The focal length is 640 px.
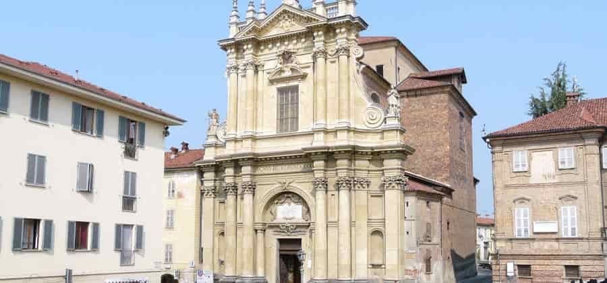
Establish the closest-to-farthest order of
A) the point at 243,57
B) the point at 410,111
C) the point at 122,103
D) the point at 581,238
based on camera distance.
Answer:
1. the point at 122,103
2. the point at 581,238
3. the point at 243,57
4. the point at 410,111

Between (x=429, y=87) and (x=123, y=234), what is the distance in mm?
25969

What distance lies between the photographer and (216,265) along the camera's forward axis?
36375 millimetres

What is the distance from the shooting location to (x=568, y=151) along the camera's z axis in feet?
105

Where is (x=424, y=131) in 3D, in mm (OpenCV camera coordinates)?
(8305, -717, 44031)

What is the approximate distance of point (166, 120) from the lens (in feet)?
88.9

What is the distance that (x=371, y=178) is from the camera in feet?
108

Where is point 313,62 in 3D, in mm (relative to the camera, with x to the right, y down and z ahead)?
(531, -4306, 34875)

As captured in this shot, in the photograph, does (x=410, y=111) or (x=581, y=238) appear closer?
(x=581, y=238)

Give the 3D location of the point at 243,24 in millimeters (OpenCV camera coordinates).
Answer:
(-3490, -6843, 37531)

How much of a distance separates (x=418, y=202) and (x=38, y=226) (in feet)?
69.4

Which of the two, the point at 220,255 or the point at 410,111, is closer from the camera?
the point at 220,255

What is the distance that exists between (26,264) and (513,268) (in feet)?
75.6

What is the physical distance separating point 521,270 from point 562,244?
2.58 m

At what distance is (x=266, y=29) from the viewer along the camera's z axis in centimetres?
3662

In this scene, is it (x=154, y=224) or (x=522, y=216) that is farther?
(x=522, y=216)

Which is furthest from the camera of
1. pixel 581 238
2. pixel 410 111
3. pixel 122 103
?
pixel 410 111

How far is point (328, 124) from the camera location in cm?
3366

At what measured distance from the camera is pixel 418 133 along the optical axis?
1743 inches

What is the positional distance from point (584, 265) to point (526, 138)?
22.3 ft

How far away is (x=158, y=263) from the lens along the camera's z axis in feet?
85.8

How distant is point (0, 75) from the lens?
20.1 meters

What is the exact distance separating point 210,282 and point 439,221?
1526 centimetres
